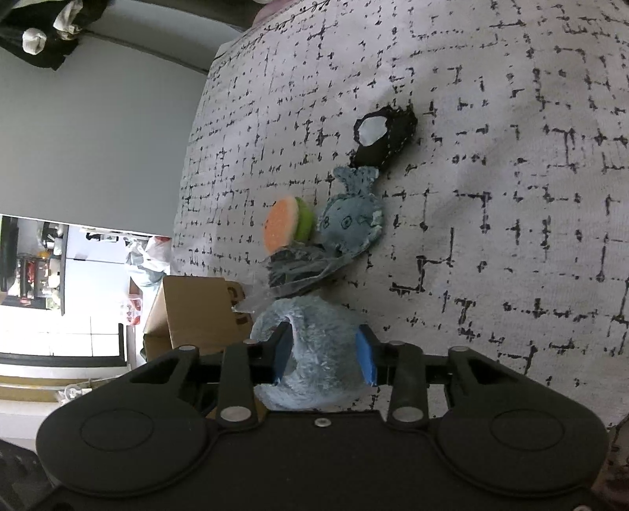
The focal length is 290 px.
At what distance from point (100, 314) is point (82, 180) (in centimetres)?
159.1

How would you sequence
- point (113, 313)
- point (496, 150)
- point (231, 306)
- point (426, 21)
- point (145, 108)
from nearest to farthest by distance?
1. point (496, 150)
2. point (426, 21)
3. point (231, 306)
4. point (145, 108)
5. point (113, 313)

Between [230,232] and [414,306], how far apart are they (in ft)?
0.841

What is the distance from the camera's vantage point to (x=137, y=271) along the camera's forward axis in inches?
54.48

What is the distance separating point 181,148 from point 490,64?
1.447 m

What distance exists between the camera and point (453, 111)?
16.4cm

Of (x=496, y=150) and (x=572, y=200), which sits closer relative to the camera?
(x=572, y=200)

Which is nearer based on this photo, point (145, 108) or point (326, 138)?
point (326, 138)

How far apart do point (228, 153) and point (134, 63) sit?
126.0cm

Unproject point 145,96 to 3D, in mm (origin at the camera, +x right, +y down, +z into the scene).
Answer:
(-849, -780, 1055)

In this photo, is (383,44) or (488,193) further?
(383,44)

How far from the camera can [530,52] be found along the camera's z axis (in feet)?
0.397

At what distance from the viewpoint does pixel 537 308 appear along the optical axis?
126mm

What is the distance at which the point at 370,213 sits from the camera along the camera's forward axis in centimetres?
19.5

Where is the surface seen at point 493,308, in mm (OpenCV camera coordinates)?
(96, 27, 144)

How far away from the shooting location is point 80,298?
1.812m

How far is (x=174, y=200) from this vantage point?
1.295 metres

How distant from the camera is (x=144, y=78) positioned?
3.349 feet

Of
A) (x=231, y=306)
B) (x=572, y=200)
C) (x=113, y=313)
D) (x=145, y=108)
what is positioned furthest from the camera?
(x=113, y=313)

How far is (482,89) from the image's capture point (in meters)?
0.148

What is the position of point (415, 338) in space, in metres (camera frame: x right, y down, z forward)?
(0.058, 0.050, 0.175)

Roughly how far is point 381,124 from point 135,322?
8.233 feet

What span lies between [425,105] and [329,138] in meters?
0.097
